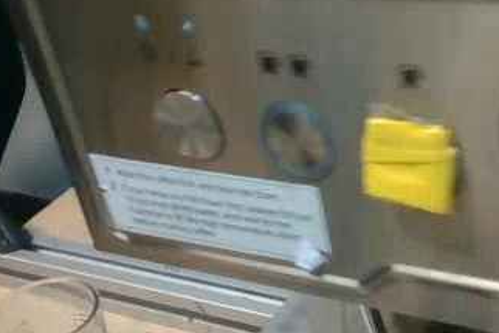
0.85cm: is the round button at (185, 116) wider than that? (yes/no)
Yes

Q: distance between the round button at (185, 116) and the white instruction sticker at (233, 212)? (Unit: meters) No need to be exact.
Approximately 0.03m.

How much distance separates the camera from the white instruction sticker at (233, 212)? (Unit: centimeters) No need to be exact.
Close to 24cm.

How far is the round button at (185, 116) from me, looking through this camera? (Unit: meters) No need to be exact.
0.23m.

